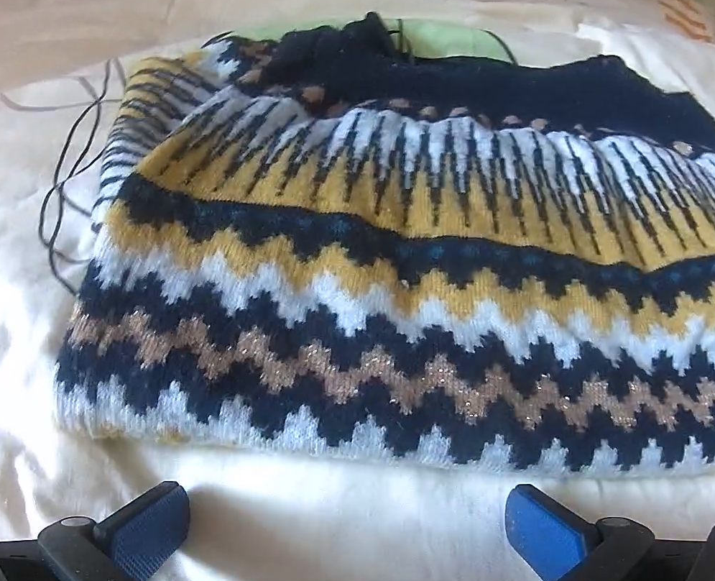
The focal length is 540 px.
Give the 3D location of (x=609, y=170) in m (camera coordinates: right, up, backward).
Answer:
(0.115, 0.058, -0.225)

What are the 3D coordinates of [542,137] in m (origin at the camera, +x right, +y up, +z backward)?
(0.086, 0.073, -0.235)

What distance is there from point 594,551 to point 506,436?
0.056m

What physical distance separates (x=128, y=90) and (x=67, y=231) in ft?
0.285

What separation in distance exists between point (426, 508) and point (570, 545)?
4.2 cm

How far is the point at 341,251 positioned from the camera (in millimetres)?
165

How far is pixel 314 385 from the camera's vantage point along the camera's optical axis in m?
0.135

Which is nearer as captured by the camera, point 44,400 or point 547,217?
point 44,400

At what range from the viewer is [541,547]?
0.103 metres

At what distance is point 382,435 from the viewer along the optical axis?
0.130 meters

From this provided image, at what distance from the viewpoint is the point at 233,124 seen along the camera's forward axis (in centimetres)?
21.4

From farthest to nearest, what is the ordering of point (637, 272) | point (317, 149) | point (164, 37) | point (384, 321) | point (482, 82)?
point (164, 37), point (482, 82), point (317, 149), point (637, 272), point (384, 321)

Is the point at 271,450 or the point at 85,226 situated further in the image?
the point at 85,226

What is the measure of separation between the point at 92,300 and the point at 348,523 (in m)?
0.092

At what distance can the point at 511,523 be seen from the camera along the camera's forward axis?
0.389ft

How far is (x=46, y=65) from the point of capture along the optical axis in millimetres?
282

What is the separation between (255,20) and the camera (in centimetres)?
34.6

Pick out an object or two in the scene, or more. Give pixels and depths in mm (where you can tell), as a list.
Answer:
- thin dark yarn strand (67,175)
- small knitted sweater (470,290): 165 mm
